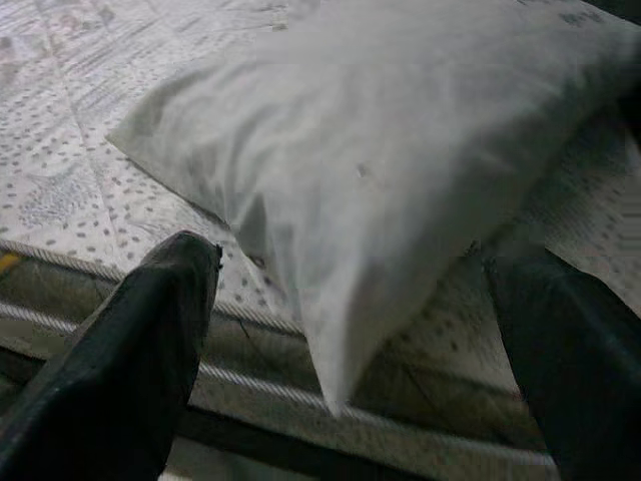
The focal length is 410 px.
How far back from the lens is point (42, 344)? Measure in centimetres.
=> 45.4 centimetres.
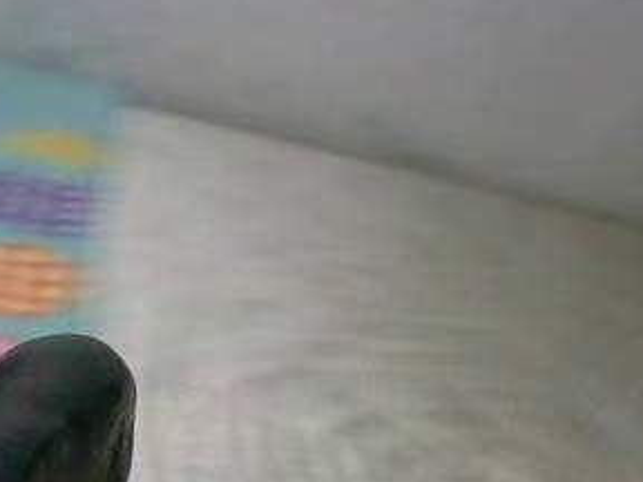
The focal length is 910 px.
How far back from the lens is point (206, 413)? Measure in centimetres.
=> 70.1 centimetres.
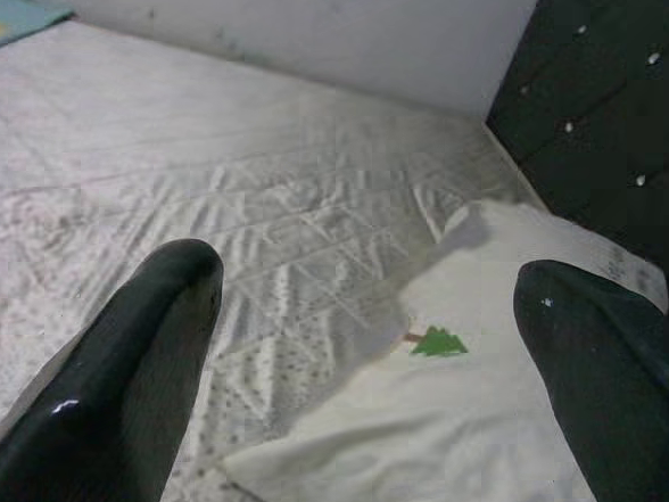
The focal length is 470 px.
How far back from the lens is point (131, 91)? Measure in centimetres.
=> 94.3 centimetres.
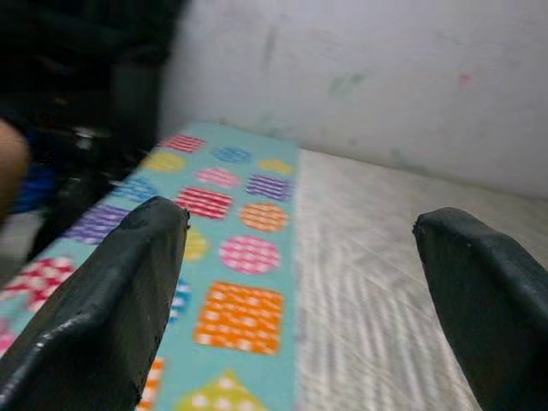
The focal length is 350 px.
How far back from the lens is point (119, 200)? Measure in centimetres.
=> 75.2 centimetres.
